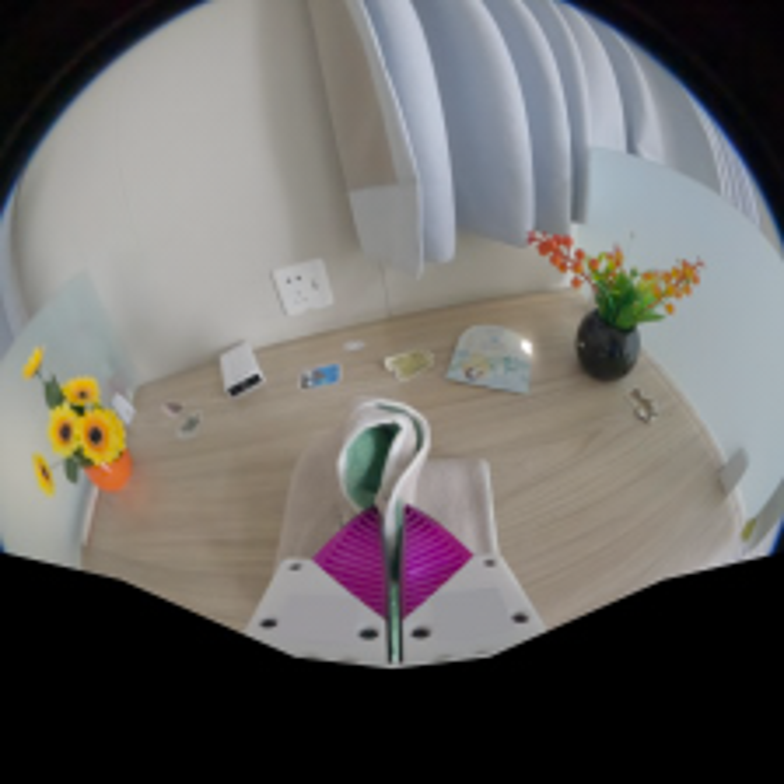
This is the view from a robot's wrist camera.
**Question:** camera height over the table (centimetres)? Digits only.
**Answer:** 28.2

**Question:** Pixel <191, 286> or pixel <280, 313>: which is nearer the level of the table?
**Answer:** pixel <280, 313>

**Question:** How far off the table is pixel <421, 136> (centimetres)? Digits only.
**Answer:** 30.7

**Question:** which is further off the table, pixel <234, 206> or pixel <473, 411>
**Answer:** pixel <234, 206>

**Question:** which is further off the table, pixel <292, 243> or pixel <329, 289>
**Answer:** pixel <292, 243>

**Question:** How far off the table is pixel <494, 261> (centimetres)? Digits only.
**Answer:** 7.8

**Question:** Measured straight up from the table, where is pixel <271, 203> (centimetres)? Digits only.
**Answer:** 25.1

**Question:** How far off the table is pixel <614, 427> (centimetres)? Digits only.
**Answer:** 0.0

